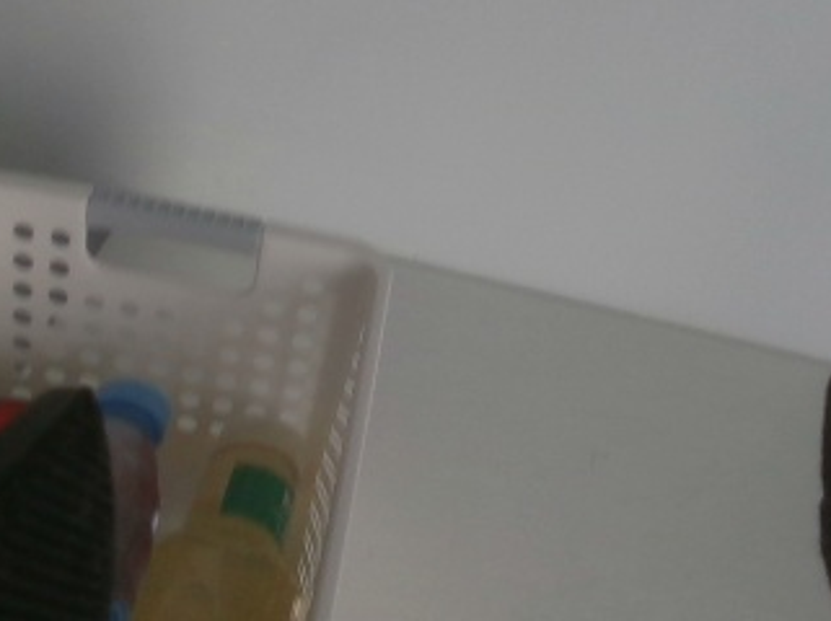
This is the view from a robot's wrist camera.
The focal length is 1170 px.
range to the tea bottle at pixel (x=234, y=531) from gripper tips (centimeters):
37
